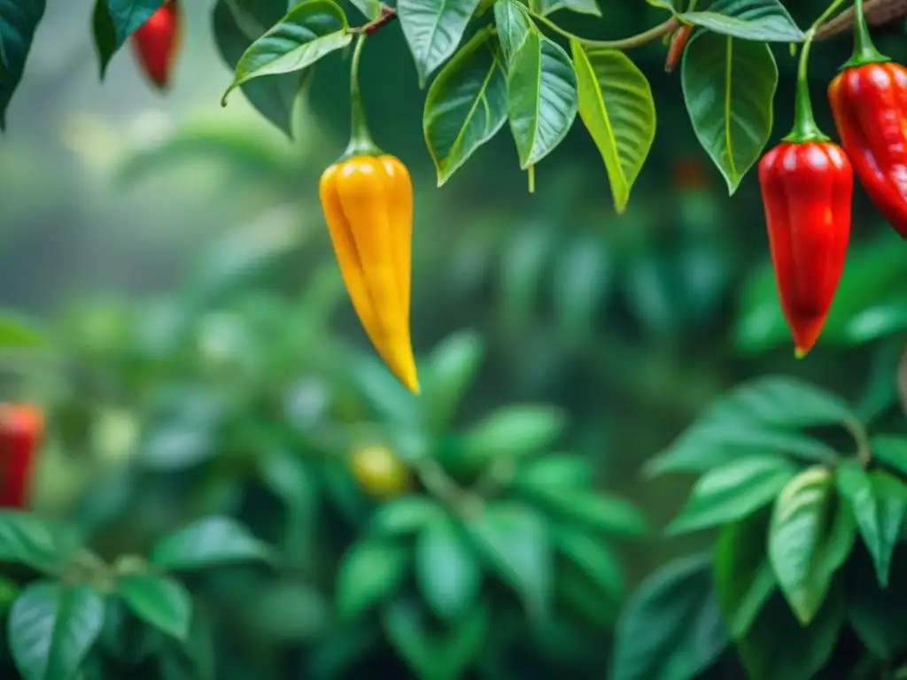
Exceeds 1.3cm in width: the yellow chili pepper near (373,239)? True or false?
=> True
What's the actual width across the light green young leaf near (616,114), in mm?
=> Approx. 22mm
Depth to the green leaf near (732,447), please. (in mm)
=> Approx. 653mm
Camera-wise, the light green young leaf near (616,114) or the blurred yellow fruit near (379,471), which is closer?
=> The light green young leaf
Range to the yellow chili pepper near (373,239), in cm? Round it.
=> Approx. 50cm
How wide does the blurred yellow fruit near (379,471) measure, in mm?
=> Approx. 26mm
